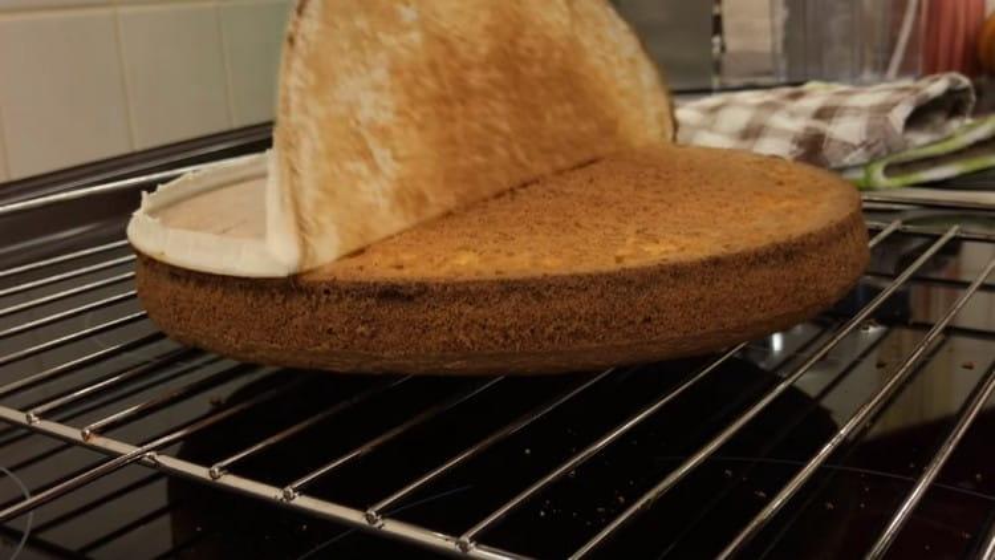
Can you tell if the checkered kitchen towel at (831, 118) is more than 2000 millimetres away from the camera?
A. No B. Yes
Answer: A. No
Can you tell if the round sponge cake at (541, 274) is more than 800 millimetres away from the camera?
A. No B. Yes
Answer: A. No
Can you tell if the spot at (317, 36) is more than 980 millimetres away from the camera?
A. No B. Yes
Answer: A. No
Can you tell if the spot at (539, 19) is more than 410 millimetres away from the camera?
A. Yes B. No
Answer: A. Yes
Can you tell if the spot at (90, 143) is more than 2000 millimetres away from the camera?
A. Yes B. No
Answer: B. No
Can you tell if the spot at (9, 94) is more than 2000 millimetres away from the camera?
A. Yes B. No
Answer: B. No
